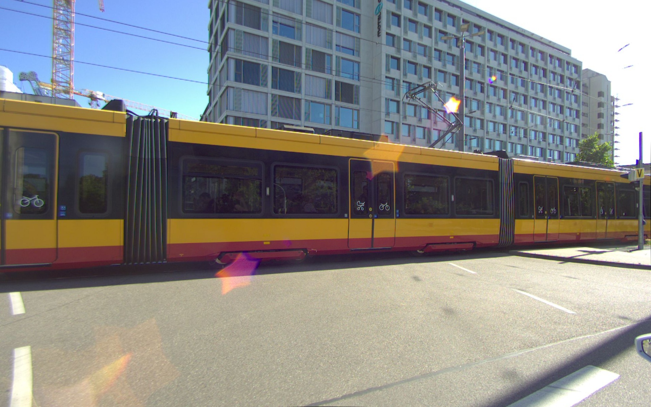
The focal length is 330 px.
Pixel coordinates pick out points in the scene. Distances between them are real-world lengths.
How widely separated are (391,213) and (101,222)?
7.06m

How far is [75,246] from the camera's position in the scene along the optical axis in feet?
21.5

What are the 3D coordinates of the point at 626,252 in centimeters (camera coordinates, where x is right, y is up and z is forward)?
(945, -142, 1057)

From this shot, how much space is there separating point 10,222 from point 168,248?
8.61 ft

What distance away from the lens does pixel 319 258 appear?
30.7 ft

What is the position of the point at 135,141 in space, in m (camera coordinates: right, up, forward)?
(-3.94, 1.26, 6.84)

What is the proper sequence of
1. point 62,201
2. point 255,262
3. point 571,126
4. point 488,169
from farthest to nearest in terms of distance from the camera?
point 571,126 → point 488,169 → point 255,262 → point 62,201

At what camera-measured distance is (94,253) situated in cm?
672

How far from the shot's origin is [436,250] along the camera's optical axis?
11.4m

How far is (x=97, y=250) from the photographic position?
21.8 feet

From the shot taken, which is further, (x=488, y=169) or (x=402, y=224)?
(x=488, y=169)

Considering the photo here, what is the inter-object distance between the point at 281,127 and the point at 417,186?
19.0ft

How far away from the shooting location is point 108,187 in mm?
6680

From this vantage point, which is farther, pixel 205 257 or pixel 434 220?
pixel 434 220

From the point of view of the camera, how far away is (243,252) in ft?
25.4

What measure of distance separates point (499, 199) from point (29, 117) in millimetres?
12734

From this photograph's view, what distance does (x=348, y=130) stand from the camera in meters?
9.51

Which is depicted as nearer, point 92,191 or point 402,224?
point 92,191

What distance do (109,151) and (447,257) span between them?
8.83 m

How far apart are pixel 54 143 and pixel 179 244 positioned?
114 inches

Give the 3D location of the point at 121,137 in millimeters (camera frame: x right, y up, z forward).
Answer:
(-4164, 1318, 6735)

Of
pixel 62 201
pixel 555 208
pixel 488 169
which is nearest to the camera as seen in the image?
pixel 62 201

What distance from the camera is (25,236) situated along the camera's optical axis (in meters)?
6.05
